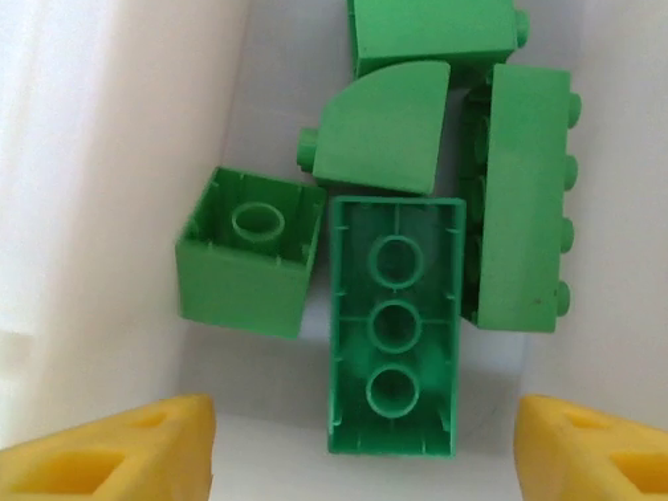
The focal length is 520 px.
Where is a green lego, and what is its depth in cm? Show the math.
Position in the image: (247, 243)
Edges: (230, 326), (260, 177)
Span in the image = sqrt((260 - 230)^2 + (326 - 177)^2) = 152 px
Physical span ≈ 4.0 cm
Distance from the camera = focal length * physical span / span in the image = 520 * 4.0 / 152 = 13.7 cm
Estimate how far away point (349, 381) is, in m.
0.129
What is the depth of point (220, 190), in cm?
13.8
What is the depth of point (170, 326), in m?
0.126
